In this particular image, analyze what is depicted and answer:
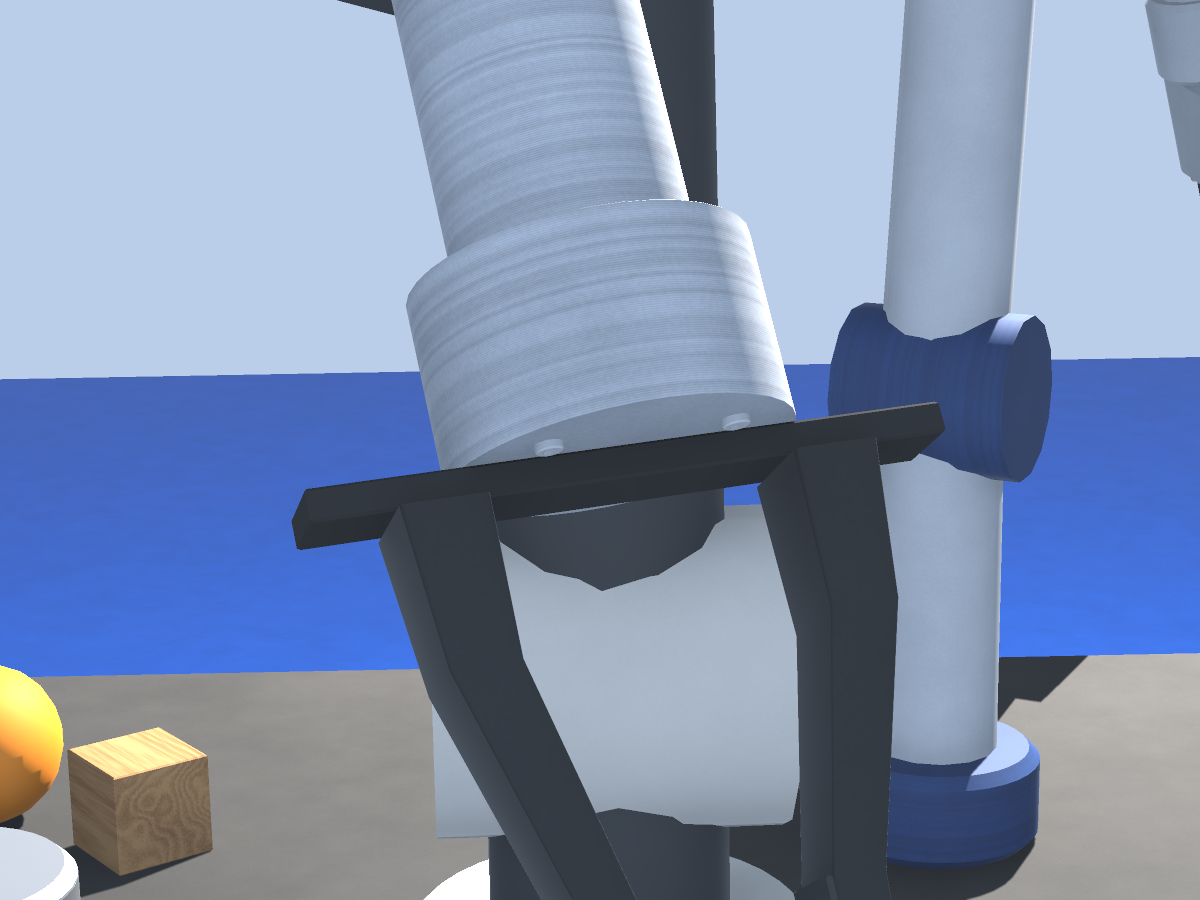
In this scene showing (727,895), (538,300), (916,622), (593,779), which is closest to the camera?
(538,300)

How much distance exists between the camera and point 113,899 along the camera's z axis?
0.88m

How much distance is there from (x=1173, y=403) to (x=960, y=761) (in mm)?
4219

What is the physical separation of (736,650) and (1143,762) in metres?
0.34

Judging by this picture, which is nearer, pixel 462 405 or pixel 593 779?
pixel 462 405

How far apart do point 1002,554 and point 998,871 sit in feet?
10.27

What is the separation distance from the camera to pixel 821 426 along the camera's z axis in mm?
444

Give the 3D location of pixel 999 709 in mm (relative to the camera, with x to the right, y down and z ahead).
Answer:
(168, 109, 1053)

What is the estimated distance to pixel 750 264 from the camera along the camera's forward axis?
1.436 ft

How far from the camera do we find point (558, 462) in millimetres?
429

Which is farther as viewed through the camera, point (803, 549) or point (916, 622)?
point (916, 622)

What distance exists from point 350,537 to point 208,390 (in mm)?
4872

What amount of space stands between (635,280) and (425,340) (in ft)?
0.14

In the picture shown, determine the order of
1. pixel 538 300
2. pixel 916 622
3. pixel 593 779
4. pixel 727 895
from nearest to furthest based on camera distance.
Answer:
pixel 538 300 < pixel 593 779 < pixel 727 895 < pixel 916 622

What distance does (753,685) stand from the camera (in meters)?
0.71

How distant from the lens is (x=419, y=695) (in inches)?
42.55

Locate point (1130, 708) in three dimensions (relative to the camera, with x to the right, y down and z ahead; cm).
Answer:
(22.3, 10.9, 105.2)

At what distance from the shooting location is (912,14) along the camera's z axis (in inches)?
34.08

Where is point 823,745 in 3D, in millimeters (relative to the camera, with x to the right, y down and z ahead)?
(38, 51, 428)

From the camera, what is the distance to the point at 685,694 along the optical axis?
0.71 meters

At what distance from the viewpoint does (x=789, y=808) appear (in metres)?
0.73

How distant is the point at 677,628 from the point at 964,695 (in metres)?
0.21
